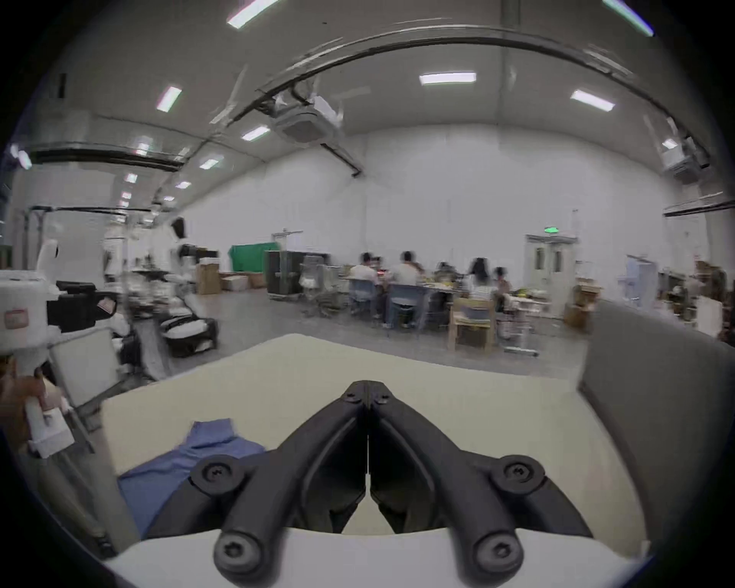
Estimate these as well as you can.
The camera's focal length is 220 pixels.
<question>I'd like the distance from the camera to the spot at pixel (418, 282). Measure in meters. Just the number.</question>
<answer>3.140</answer>
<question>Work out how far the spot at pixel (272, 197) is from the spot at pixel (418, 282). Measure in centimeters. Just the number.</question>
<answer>755.0</answer>
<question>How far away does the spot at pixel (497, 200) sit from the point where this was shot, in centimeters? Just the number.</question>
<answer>475.0</answer>
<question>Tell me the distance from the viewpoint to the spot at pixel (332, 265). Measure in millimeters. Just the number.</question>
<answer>6976</answer>
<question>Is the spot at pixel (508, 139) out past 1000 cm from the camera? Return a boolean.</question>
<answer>false</answer>
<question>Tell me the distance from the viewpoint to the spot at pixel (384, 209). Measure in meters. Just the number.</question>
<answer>6.039</answer>
